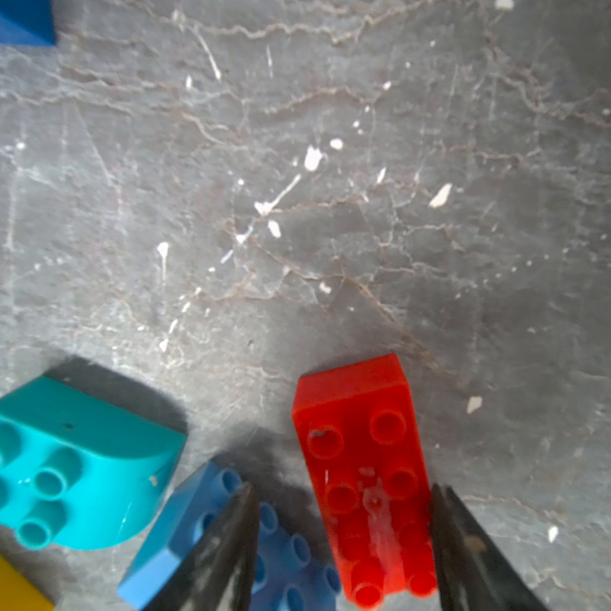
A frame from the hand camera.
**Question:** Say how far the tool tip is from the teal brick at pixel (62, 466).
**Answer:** 7.6 cm

